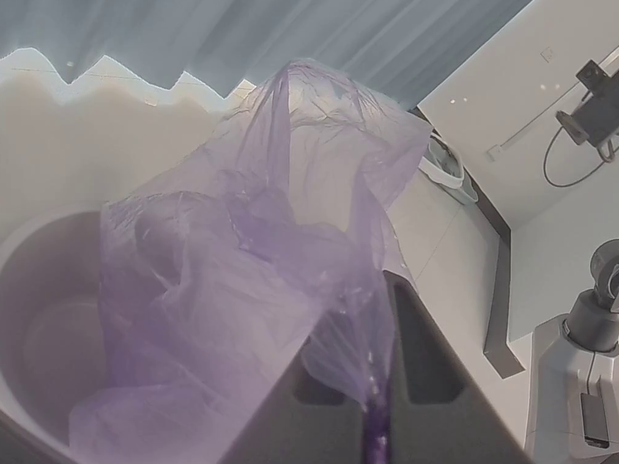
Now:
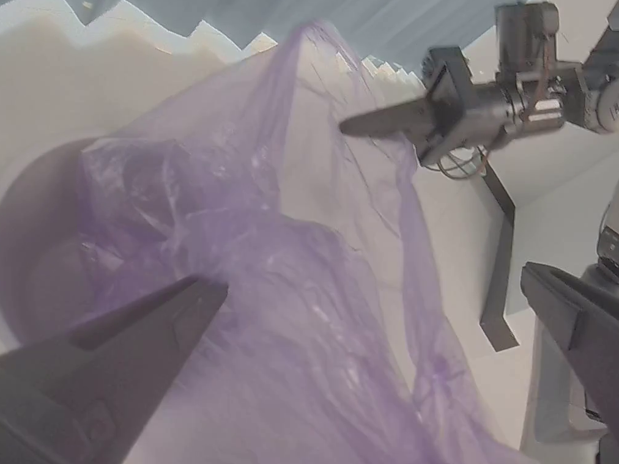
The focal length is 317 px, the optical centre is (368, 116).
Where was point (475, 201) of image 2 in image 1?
[470, 227]
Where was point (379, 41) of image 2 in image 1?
[362, 78]
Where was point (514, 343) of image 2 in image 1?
[519, 369]
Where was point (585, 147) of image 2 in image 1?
[574, 163]
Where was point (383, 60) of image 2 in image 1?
[372, 95]
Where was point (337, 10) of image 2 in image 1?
[317, 52]
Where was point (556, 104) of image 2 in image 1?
moved
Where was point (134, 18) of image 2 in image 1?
[116, 73]
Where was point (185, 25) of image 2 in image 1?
[166, 77]
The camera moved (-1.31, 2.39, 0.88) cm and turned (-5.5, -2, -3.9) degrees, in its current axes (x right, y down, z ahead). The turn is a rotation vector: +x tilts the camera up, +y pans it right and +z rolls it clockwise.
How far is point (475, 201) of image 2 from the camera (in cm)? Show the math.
In image 1: (470, 227)
Lens distortion: too large to triangulate
Depth ≈ 156.3 cm
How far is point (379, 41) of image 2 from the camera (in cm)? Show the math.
In image 1: (362, 78)
Lens distortion: small
Corrected for the turn = (362, 78) rotated by (5.5, 2, 3.9) degrees = (377, 47)
Disparity in y = 47 - 41 = 6 px, too small to triangulate
Depth ≈ 121.0 cm
